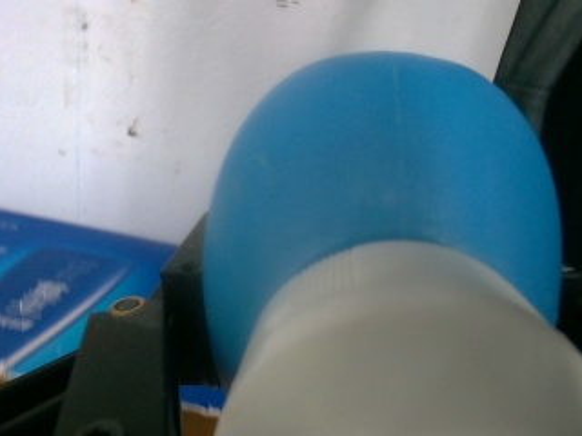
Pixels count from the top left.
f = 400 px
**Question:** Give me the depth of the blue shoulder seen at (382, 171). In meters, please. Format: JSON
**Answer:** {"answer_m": 0.079}

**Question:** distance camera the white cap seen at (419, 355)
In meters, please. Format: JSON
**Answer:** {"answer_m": 0.054}

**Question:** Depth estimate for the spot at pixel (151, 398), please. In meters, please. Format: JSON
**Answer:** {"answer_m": 0.064}

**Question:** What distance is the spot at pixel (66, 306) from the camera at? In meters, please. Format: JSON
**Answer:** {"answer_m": 0.234}

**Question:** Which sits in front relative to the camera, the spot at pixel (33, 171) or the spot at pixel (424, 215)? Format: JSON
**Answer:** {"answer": "spot at pixel (424, 215)"}

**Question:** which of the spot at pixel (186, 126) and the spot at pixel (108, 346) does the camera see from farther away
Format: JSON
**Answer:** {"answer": "spot at pixel (186, 126)"}

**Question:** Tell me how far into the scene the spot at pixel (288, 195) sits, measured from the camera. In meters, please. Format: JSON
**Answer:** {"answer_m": 0.083}

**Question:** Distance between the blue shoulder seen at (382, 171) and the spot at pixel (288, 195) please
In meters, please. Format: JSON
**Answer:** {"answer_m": 0.020}

